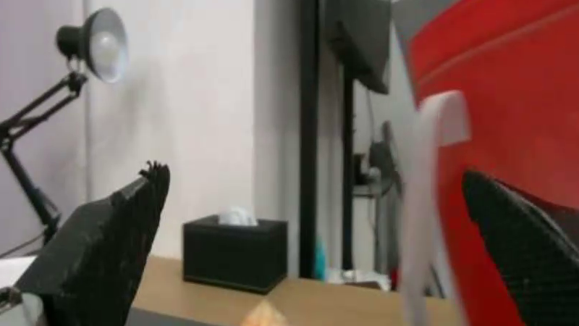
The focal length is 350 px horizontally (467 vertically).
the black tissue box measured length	22.1 cm
